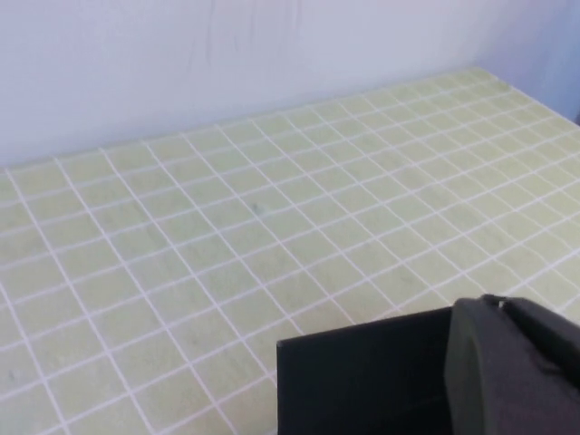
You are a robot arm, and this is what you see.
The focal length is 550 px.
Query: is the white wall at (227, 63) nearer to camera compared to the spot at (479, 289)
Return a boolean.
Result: false
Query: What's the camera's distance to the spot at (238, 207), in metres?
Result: ~0.561 m
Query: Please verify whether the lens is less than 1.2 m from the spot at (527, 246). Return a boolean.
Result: true
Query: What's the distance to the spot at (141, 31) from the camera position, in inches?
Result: ~21.9 in
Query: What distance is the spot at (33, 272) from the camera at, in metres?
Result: ~0.476 m
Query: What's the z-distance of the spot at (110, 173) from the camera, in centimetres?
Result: ~59.1 cm
